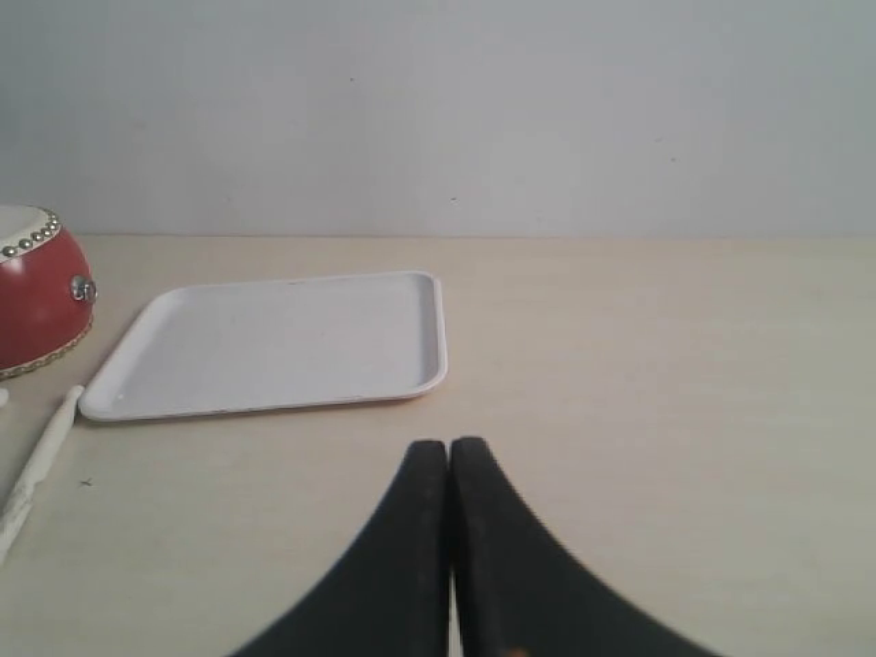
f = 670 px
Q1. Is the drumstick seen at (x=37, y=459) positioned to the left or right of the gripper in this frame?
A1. Looks like left.

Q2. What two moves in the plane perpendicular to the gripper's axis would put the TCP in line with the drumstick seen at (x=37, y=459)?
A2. Shift 25.8 centimeters left and 17.8 centimeters down.

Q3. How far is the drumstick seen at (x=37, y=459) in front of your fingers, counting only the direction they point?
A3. That'd be 28.3 centimeters.

